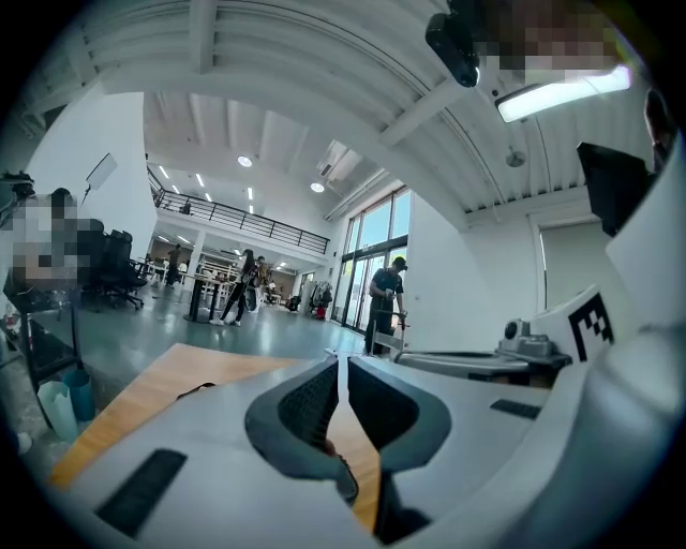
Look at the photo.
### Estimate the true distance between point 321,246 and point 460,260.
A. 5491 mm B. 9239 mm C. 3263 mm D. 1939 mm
A. 5491 mm

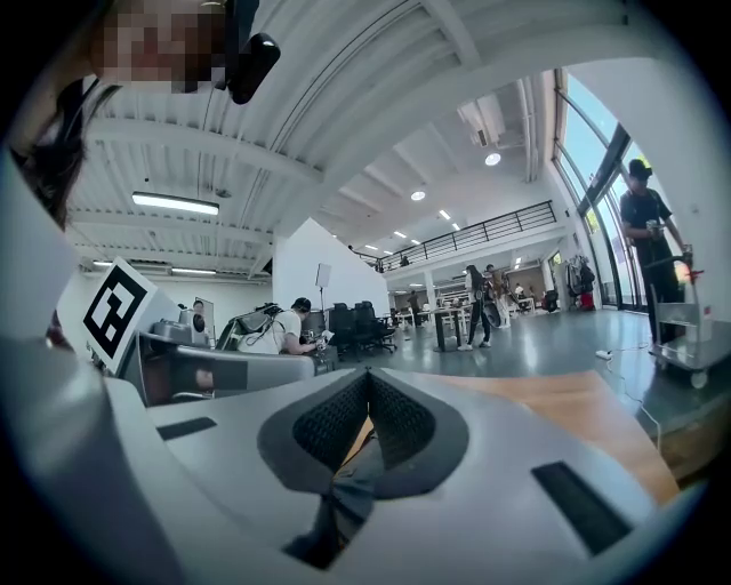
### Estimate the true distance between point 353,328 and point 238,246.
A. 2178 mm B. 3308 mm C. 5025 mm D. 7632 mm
B. 3308 mm

